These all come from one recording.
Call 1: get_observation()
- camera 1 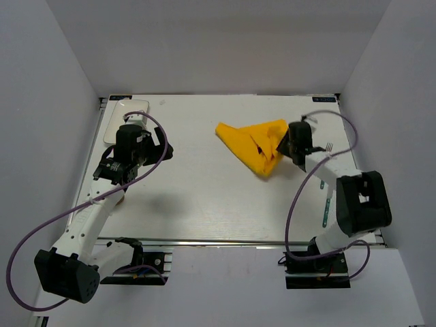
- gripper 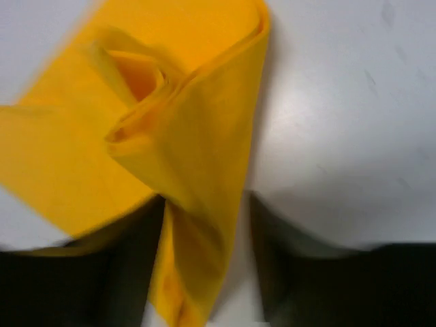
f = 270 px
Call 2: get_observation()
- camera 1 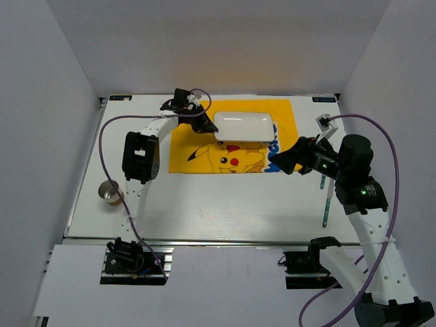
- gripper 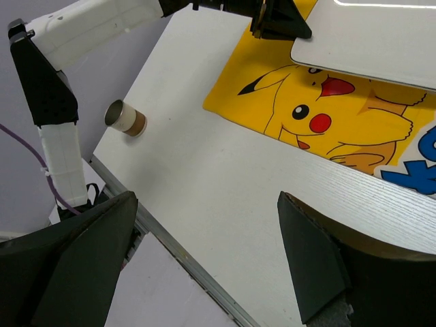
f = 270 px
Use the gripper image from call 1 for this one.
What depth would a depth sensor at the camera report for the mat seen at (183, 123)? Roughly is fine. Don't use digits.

One hundred sixty-three millimetres.

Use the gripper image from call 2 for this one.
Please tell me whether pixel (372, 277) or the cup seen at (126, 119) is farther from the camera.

The cup seen at (126, 119).

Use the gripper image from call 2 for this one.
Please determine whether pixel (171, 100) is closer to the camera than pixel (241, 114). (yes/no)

No.

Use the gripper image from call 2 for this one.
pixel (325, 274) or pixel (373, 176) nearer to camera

Pixel (325, 274).

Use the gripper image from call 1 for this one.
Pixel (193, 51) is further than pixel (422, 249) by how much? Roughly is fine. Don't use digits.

One hundred sixty-four millimetres.

